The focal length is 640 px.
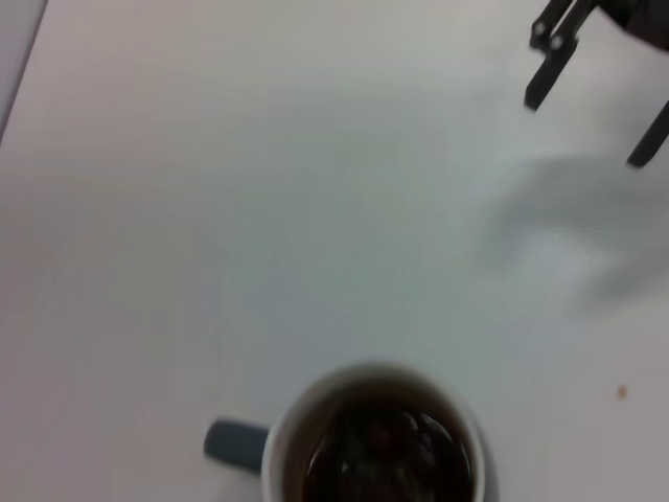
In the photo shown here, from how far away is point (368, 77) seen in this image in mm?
413

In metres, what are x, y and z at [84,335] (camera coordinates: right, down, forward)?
(-0.141, 0.047, 0.371)

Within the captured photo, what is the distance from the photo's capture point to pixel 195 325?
0.36m

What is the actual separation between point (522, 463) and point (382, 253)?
12.9 centimetres

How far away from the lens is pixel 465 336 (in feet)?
1.08

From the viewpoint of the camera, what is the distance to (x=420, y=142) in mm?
384

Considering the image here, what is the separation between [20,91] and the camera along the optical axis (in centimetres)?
46.6

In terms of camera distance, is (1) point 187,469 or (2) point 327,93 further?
(2) point 327,93

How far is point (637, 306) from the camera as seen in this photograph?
0.32 m

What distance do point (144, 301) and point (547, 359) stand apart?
0.734 feet

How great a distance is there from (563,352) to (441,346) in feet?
0.19

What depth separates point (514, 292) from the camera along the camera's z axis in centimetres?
33.4

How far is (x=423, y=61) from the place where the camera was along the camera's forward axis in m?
0.41

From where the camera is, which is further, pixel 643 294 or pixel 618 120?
pixel 618 120

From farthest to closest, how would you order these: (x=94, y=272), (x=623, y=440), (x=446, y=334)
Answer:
(x=94, y=272) > (x=446, y=334) > (x=623, y=440)

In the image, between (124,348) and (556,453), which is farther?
(124,348)

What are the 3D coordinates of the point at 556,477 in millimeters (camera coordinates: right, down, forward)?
(104, 102, 293)

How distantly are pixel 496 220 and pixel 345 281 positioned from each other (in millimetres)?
90

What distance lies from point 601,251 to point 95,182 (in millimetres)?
309

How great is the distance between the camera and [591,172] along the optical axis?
0.35 m

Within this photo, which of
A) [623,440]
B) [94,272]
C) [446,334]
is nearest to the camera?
[623,440]

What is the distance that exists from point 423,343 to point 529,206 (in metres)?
0.10

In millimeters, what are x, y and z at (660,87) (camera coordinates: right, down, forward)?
(191, -95, 369)
